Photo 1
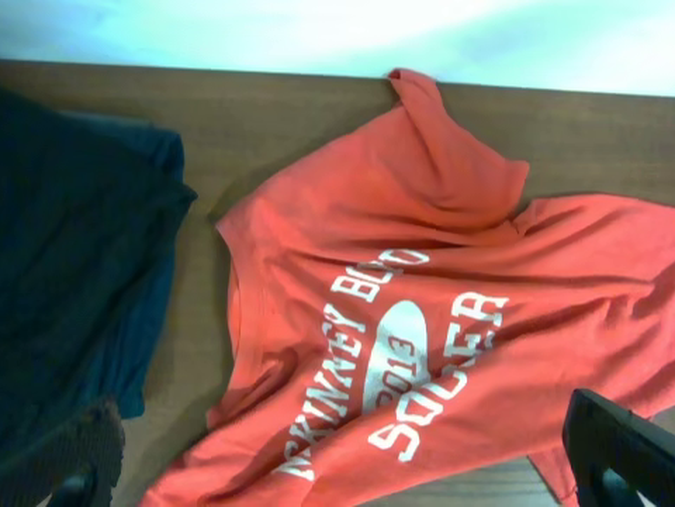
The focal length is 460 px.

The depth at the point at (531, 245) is 47 centimeters.
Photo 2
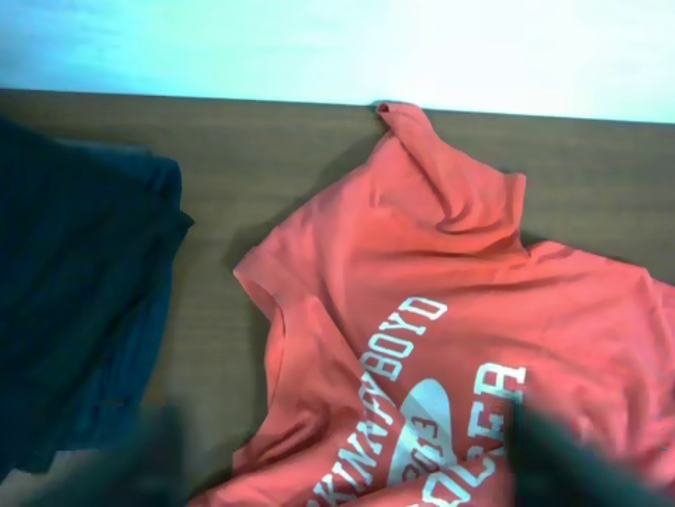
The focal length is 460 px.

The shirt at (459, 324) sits 46 centimeters from the camera.
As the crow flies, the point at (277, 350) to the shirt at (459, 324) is 18 centimeters.
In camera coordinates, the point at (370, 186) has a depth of 47 centimeters.
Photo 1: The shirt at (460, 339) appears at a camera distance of 44 centimeters.
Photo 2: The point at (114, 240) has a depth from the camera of 36 centimeters.
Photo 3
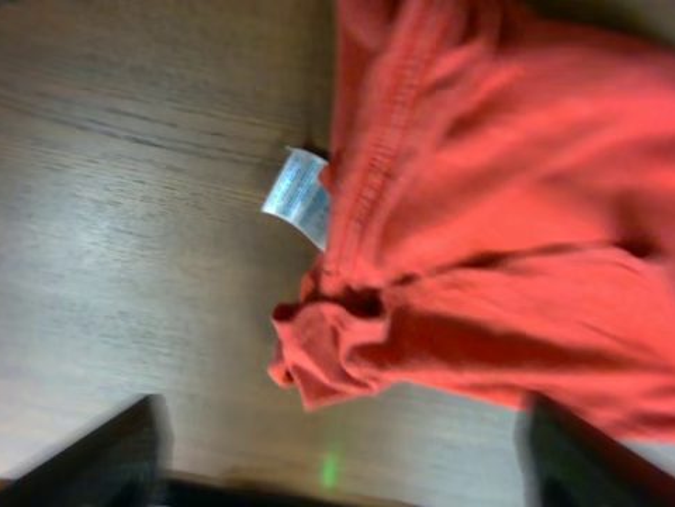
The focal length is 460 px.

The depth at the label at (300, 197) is 21 centimeters.
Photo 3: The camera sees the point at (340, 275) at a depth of 22 centimeters.
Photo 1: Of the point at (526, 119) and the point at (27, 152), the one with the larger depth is the point at (526, 119).
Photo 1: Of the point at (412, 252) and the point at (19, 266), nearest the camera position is the point at (19, 266).
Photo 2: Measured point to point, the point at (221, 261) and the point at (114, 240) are 10 centimeters apart.
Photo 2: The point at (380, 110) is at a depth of 50 centimeters.
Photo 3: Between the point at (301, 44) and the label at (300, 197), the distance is 7 centimeters.
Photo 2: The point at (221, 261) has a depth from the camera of 44 centimeters.
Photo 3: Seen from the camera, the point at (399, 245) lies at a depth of 21 centimeters.
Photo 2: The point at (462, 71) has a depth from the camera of 45 centimeters.
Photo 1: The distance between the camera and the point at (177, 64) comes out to 46 centimeters.
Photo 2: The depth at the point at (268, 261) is 44 centimeters.
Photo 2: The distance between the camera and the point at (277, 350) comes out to 42 centimeters.
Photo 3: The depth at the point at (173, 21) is 18 centimeters.
